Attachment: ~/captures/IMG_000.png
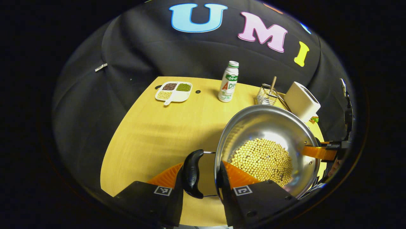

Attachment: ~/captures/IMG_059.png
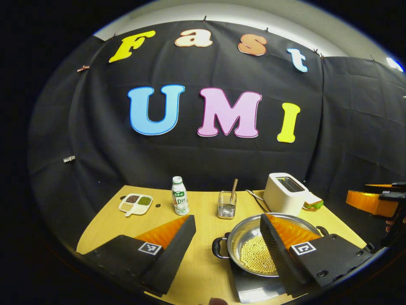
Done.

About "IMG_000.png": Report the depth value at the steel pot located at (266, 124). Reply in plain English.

Somewhere near 217 millimeters.

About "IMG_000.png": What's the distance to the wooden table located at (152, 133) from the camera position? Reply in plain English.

Estimated at 306 millimeters.

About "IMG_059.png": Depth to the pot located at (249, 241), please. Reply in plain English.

It's about 299 millimeters away.

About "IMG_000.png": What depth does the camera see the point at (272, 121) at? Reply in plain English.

It's about 213 millimeters away.

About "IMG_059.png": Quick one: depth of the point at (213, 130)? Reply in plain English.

I'd estimate 733 millimeters.

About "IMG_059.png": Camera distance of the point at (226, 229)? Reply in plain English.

I'd estimate 436 millimeters.

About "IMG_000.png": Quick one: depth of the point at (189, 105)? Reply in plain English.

Somewhere near 413 millimeters.

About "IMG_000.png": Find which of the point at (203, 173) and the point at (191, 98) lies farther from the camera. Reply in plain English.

It would be the point at (191, 98).

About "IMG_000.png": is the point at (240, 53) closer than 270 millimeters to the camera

No

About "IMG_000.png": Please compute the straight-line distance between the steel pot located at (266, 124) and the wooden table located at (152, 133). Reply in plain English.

343 millimeters or so.

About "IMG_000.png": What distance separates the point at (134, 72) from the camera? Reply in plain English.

536 millimeters.

